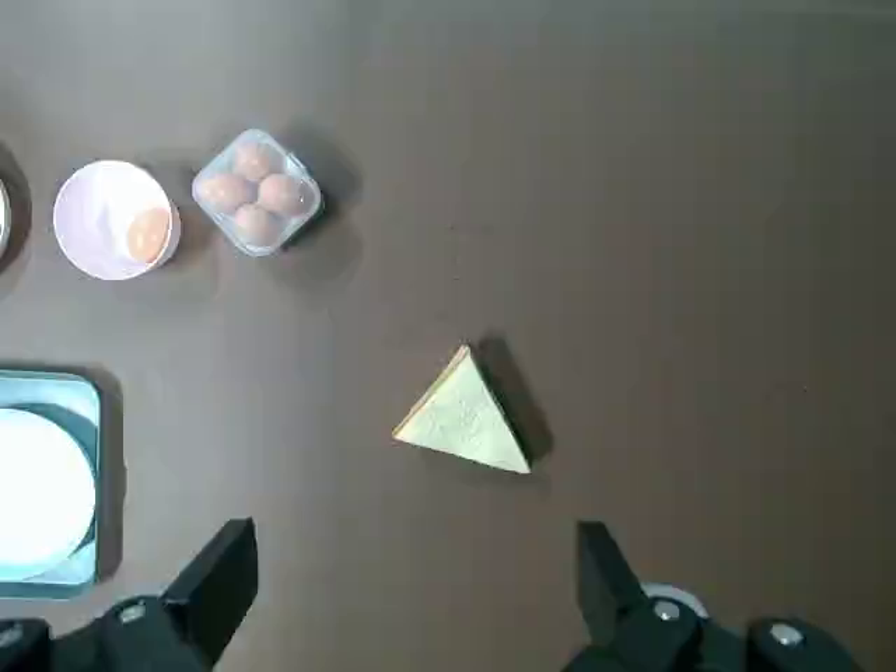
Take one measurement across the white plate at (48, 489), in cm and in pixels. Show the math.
Actual size ≈ 16.2 cm
Edge pixels: (47, 420), (47, 569)
Size in the image = 569 − 420 = 149 px
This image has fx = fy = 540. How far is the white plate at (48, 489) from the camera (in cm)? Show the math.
Depth = focal length × actual size / size in the image = 540 × 16.2 / 149 = 58.7 cm
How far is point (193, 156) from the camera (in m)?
0.579
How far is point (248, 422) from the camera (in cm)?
59.8
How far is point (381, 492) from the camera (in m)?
0.606
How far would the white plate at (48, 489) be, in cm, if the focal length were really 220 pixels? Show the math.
Depth = focal length × actual size / size in the image = 220 × 16.2 / 149 = 23.9 cm
